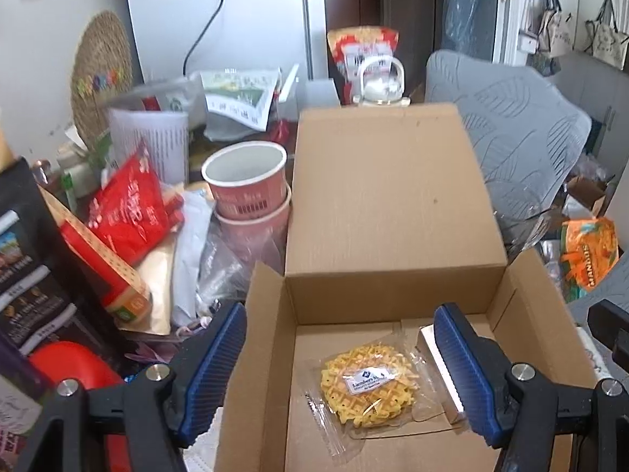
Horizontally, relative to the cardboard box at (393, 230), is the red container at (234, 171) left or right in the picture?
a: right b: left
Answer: b
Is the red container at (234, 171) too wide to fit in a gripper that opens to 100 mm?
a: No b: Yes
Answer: a
